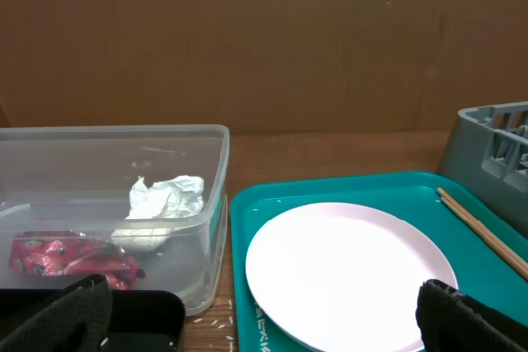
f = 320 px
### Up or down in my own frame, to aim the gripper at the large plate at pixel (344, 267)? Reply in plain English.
Move the gripper down.

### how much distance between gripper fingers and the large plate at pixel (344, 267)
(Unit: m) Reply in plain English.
0.237 metres in a straight line.

